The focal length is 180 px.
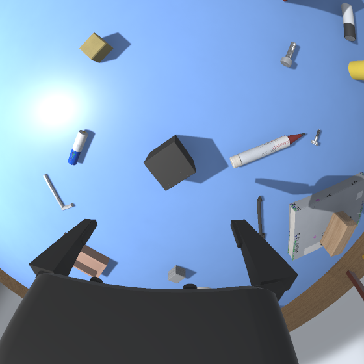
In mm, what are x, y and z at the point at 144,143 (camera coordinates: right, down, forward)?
(-49, -50, 231)

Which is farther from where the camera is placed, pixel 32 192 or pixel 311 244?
pixel 311 244

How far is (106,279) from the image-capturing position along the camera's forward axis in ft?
1.168

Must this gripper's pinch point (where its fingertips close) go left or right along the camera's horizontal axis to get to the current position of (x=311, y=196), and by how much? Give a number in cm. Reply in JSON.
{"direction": "right", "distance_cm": 23.6}

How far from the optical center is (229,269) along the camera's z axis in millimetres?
337

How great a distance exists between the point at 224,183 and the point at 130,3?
0.283 meters

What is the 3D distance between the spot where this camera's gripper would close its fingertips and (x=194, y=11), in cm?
24.1

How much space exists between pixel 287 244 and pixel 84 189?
0.385 meters

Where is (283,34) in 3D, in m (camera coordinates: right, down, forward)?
(0.136, -0.197, 0.164)

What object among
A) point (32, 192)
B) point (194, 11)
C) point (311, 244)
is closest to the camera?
point (194, 11)

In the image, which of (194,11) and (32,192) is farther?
(32,192)

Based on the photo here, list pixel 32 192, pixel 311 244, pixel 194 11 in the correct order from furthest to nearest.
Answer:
1. pixel 311 244
2. pixel 32 192
3. pixel 194 11

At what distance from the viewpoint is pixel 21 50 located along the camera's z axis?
15.6 centimetres

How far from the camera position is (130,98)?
0.675 feet

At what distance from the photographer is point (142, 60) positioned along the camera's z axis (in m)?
0.186

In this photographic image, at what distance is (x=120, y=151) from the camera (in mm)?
235

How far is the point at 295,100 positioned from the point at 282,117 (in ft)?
0.107

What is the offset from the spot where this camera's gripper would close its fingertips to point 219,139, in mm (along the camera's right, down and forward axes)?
(62, -81, 117)

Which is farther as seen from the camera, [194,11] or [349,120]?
[349,120]

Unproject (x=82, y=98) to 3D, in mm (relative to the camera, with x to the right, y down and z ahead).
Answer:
(-132, -111, 202)

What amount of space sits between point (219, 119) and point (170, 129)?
6.3cm

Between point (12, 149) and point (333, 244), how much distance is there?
1.988 feet

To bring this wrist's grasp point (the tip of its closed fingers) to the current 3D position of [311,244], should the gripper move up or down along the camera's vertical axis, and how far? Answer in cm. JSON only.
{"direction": "down", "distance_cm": 9.7}

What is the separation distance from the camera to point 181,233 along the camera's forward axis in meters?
0.293

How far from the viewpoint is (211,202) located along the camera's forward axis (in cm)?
26.9

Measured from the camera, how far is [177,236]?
296 millimetres

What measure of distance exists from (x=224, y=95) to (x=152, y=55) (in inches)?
3.98
